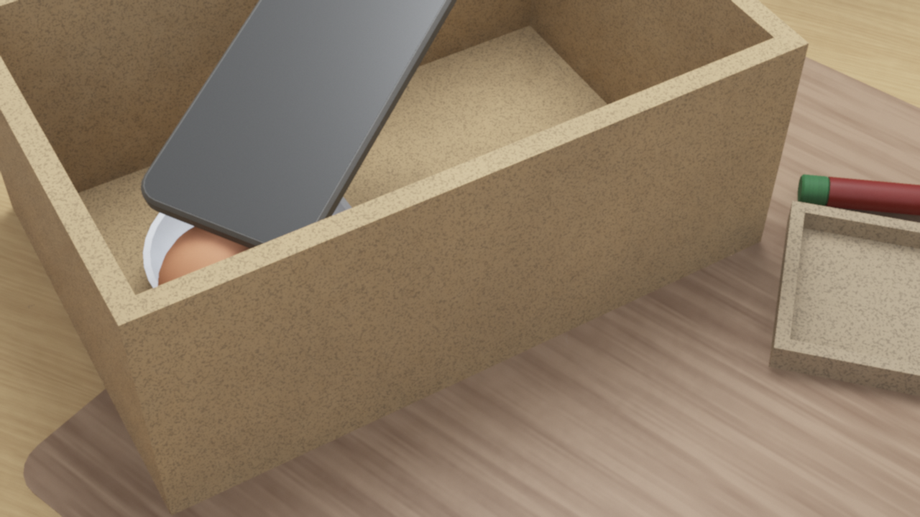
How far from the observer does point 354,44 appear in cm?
57.7

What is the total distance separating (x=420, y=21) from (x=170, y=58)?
139 mm

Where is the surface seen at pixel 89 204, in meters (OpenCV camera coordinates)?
(-0.179, -0.026, 0.672)

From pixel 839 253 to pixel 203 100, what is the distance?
301 millimetres

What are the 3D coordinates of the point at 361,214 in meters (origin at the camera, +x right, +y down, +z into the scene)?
(-0.036, -0.016, 0.506)

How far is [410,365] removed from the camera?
577mm

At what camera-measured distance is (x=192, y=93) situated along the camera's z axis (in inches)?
26.51

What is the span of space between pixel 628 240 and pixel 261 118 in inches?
6.50

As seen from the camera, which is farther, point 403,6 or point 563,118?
point 563,118

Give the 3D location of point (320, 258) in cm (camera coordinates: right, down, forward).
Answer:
(-5.0, 0.0, 50.2)

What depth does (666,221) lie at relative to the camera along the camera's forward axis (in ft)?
1.991

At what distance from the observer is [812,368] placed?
0.605 metres

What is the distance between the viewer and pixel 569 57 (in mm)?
739

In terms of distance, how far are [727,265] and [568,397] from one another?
0.110 meters

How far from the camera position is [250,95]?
0.569 m

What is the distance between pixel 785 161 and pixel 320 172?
0.871 ft

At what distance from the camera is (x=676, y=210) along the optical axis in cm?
60.5

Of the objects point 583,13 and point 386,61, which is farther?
point 583,13

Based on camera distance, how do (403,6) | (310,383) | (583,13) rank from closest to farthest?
(310,383) → (403,6) → (583,13)

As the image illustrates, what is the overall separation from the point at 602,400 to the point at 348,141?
15.7 cm

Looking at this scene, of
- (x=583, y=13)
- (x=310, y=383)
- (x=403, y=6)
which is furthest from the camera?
(x=583, y=13)

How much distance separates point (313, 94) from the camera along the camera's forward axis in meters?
0.567
